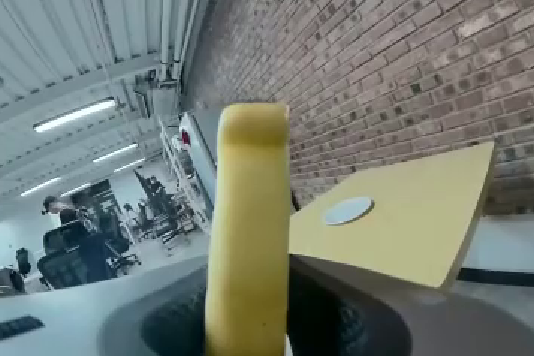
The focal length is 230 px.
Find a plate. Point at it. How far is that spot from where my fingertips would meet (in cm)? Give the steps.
Where the fingertips would meet: at (241, 258), depth ≈ 10.7 cm
Plate: at (349, 211), depth ≈ 61.3 cm
Forward = object depth - fingertip depth = 61.3 - 10.7 = 50.6 cm
Right of the fingertips ≈ 27.6 cm
Down from the fingertips ≈ 12.0 cm
Total distance = sqrt(forward^2 + right^2 + down^2) = sqrt(50.6^2 + 27.6^2 + 12.0^2) = 58.9 cm
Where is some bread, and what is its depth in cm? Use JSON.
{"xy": [244, 296], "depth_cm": 6.7}
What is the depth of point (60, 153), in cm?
407.5
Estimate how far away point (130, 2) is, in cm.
196.4
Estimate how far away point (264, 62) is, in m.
1.687
